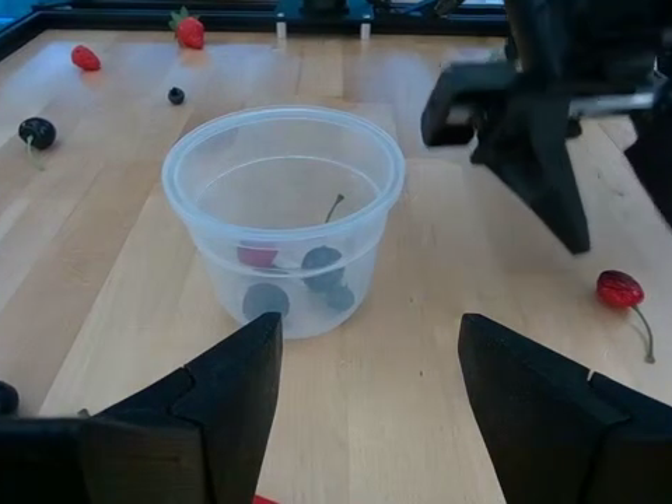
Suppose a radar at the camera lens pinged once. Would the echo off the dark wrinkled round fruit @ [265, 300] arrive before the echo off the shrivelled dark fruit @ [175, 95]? yes
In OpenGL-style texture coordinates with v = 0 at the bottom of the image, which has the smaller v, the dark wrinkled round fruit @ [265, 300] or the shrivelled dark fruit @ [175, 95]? the dark wrinkled round fruit
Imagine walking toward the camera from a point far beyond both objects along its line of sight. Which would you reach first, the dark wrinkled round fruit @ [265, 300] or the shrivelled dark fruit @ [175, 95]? the shrivelled dark fruit
